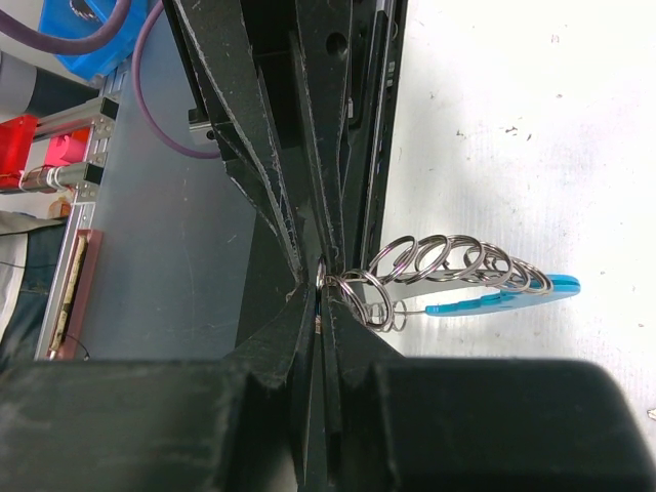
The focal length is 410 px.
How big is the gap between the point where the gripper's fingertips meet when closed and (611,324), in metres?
0.232

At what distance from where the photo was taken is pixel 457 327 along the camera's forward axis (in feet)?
1.057

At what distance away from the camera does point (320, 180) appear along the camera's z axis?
0.144 meters

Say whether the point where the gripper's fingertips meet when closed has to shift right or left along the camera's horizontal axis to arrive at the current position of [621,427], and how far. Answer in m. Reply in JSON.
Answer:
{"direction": "right", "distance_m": 0.025}

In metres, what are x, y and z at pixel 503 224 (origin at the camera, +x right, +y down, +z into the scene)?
(0.142, -0.016, 0.321)

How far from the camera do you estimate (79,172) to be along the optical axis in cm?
67.3

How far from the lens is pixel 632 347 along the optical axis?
26.1cm

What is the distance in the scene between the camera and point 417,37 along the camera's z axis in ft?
1.330

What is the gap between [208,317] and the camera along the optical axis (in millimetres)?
471

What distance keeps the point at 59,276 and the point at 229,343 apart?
37.9 centimetres

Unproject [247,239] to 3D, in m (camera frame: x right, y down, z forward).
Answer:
(-0.090, -0.006, 0.466)

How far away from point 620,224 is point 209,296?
0.404 meters

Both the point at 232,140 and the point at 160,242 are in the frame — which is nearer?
the point at 232,140

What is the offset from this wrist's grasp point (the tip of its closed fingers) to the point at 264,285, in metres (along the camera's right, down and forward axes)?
(-0.063, 0.025, 0.286)

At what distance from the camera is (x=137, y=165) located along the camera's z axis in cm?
62.7

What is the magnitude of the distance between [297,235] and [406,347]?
0.748 feet

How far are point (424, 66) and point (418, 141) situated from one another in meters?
0.080

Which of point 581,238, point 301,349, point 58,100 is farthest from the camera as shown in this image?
point 58,100

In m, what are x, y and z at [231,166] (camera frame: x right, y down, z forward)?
(-0.044, -0.036, 0.188)

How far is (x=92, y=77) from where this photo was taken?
743 mm

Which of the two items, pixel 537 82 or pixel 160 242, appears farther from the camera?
pixel 160 242

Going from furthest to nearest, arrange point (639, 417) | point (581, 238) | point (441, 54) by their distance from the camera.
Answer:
point (441, 54) > point (581, 238) > point (639, 417)

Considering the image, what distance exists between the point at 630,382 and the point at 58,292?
69.2 centimetres

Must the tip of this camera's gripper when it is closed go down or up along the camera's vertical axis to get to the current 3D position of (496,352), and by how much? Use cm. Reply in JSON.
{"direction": "down", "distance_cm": 6.2}

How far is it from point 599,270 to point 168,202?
1.658 ft

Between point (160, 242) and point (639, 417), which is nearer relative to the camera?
point (639, 417)

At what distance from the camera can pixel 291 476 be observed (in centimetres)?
6.7
